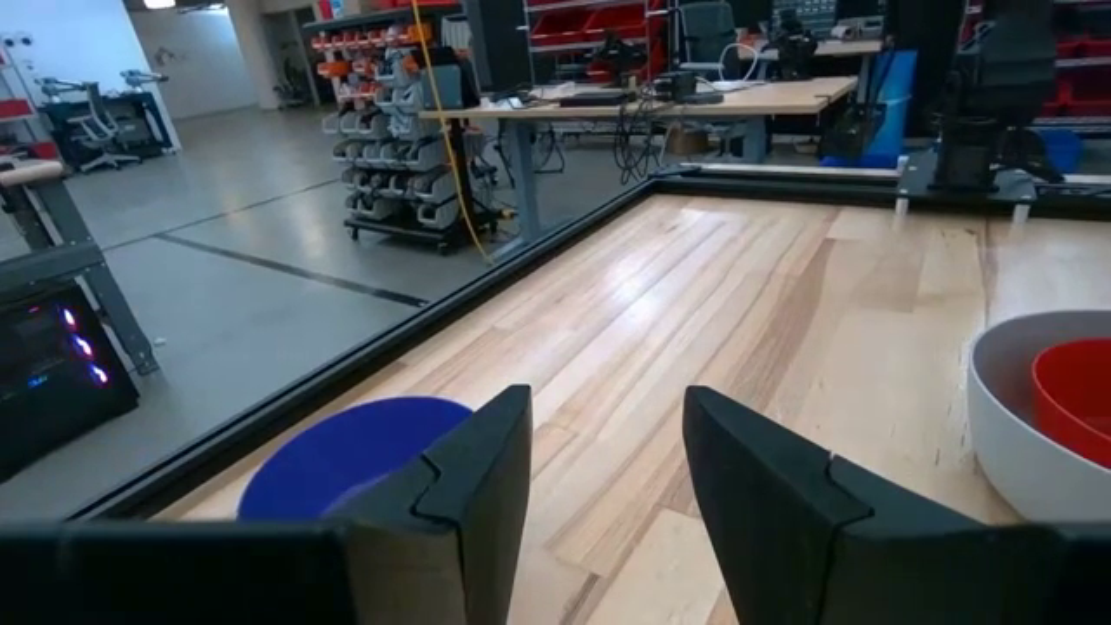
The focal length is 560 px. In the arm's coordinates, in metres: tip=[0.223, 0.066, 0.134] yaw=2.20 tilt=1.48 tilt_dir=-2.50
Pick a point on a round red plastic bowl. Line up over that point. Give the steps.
Round red plastic bowl: at (1073, 363)
Going straight down, the gripper lands: below the image
Gap right in the image: about 0.257 m
Gap up in the image: about 0.170 m
Image right, in the arm's axes = (cos(yaw), sin(yaw)) = (cos(2.20), sin(2.20)) = (-0.589, 0.808)
Image up, in the arm's axes = (-sin(yaw), cos(yaw)) = (-0.808, -0.589)
Move = gap right * image right + gap up * image up = 0.257 * (-0.589, 0.808) + 0.170 * (-0.808, -0.589) = (-0.289, 0.108) m
Goal = tip + move = (0.223, 0.066) + (-0.289, 0.108) = (-0.066, 0.174) m
Distance to move = sqrt((-0.289)^2 + 0.108^2) = 0.309 m
Lined up before the move (within 0.02 m)? 0.309 >= 0.02, so no
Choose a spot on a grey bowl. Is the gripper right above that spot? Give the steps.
Grey bowl: at (1054, 485)
Going straight down, the gripper lands: below the image
Gap right in the image: about 0.186 m
Gap up in the image: about 0.089 m
Image right, in the arm's axes = (cos(yaw), sin(yaw)) = (cos(2.20), sin(2.20)) = (-0.589, 0.808)
Image up, in the arm's axes = (-sin(yaw), cos(yaw)) = (-0.808, -0.589)
Move = gap right * image right + gap up * image up = 0.186 * (-0.589, 0.808) + 0.089 * (-0.808, -0.589) = (-0.181, 0.098) m
Goal = tip + move = (0.223, 0.066) + (-0.181, 0.098) = (0.042, 0.164) m
Distance to move = sqrt((-0.181)^2 + 0.098^2) = 0.206 m
Lined up (within 0.02 m)? 0.206 >= 0.02, so no
